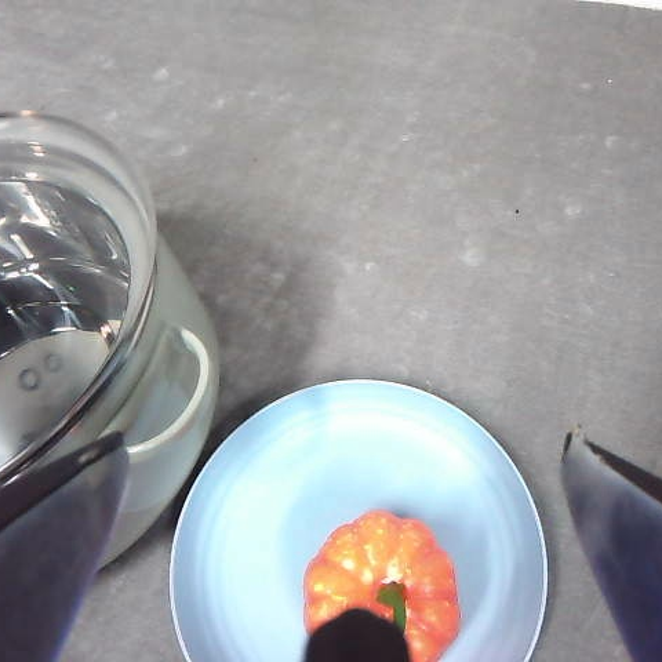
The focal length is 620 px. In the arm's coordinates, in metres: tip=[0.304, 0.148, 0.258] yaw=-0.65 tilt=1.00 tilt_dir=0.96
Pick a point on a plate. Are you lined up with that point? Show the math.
Plate: pixel (266, 510)
Where the gripper would land, going straight down: (369, 649)
Offset right in the image ≈ -0.060 m
Offset up in the image ≈ 0.074 m
Image right, in the arm's axes = (cos(yaw), sin(yaw)) = (cos(-0.65), sin(-0.65)) = (0.796, -0.605)
Image up, in the arm's axes = (-sin(yaw), cos(yaw)) = (0.605, 0.796)
Move = offset right * image right + offset up * image up = -0.060 * (0.796, -0.605) + 0.074 * (0.605, 0.796) = (-0.003, 0.095) m
New position = tip + move = (0.304, 0.148) + (-0.003, 0.095) = (0.301, 0.243) m
Length of the move = sqrt((-0.003)^2 + 0.095^2) = 0.095 m
Lined up (within 0.02 m)? 0.095 >= 0.02, so no
